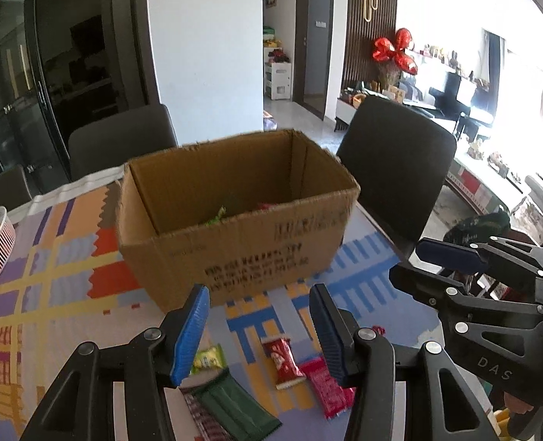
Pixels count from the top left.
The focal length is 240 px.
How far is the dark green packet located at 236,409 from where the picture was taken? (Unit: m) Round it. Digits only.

0.18

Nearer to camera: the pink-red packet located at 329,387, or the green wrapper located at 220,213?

pink-red packet

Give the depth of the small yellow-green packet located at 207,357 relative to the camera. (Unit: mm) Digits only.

224

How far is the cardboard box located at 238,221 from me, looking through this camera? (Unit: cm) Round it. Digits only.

19

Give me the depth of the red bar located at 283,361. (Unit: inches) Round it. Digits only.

9

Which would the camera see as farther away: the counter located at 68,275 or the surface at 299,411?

counter located at 68,275

